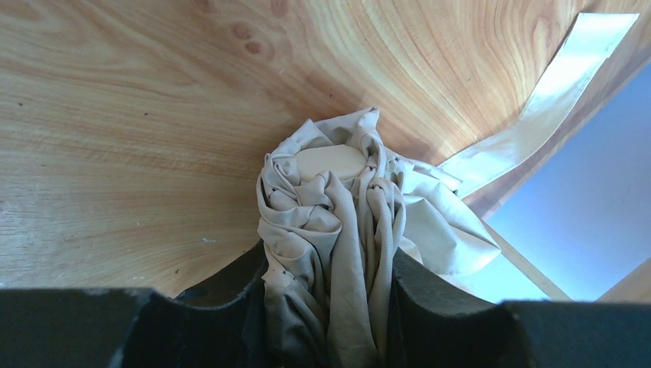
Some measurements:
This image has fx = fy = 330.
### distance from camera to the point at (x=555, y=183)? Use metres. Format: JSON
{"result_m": 0.661}

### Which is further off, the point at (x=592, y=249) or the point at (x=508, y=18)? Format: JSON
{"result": "point at (x=592, y=249)"}

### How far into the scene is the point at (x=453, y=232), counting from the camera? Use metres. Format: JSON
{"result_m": 0.174}

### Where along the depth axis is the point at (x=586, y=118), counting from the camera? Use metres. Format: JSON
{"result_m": 0.551}

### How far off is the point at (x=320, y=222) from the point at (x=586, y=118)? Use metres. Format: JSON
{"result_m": 0.641}

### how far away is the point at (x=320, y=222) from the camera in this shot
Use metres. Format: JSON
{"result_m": 0.095}

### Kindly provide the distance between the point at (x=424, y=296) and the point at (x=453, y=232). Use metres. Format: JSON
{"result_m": 0.112}

